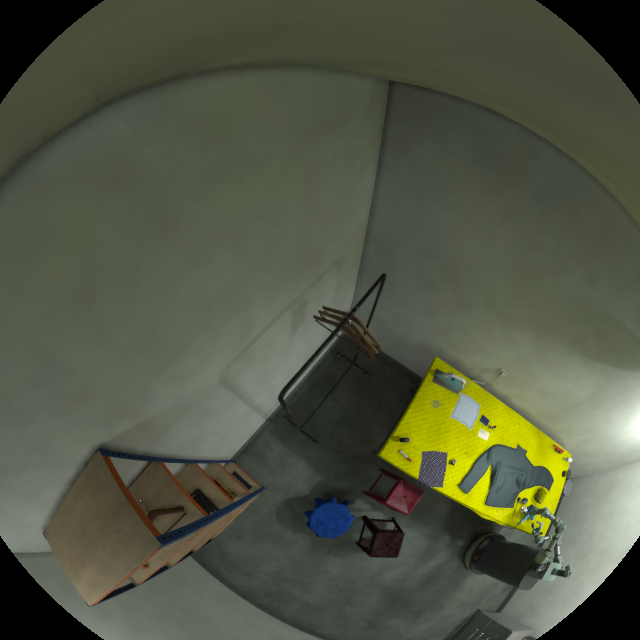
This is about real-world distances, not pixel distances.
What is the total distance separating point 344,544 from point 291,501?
2.427 feet

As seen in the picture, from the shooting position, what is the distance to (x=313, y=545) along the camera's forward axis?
1.54 meters

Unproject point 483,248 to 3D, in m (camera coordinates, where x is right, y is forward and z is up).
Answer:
(0.974, 1.103, 0.426)

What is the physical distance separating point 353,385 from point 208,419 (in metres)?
1.69

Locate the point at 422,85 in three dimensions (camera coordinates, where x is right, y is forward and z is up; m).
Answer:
(0.470, 0.598, 1.076)

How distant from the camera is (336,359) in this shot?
106.09 inches

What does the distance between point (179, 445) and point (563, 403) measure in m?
3.02

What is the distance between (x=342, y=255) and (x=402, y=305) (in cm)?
75.4

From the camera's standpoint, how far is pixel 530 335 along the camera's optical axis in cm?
117.5

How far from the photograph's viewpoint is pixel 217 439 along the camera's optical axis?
145.5 cm

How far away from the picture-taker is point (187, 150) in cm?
39.6

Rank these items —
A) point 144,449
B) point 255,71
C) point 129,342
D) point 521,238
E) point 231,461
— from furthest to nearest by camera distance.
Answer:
point 231,461 > point 521,238 > point 144,449 > point 129,342 > point 255,71

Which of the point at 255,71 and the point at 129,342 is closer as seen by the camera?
the point at 255,71

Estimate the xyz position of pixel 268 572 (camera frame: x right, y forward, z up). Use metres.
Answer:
(-0.528, 1.320, -2.589)

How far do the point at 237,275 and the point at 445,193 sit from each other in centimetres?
117.5

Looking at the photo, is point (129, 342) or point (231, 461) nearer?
point (129, 342)

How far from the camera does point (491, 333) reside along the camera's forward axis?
1.44 meters

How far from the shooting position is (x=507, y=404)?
172.6 centimetres

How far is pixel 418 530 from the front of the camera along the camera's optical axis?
158.4cm

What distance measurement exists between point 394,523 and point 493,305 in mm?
2094

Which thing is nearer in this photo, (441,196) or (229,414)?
(441,196)

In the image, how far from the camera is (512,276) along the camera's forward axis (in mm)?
1062

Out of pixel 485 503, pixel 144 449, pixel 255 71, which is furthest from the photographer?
pixel 485 503
